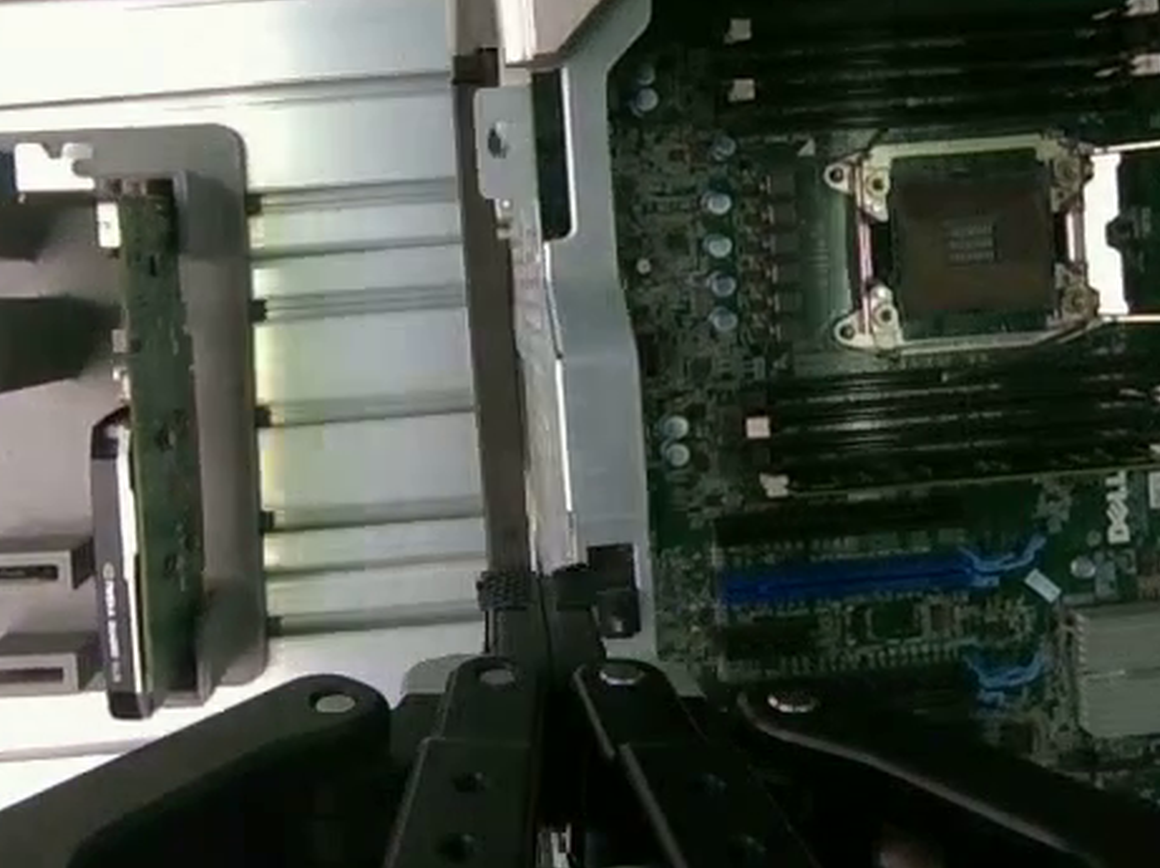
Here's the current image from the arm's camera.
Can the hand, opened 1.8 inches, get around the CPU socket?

no

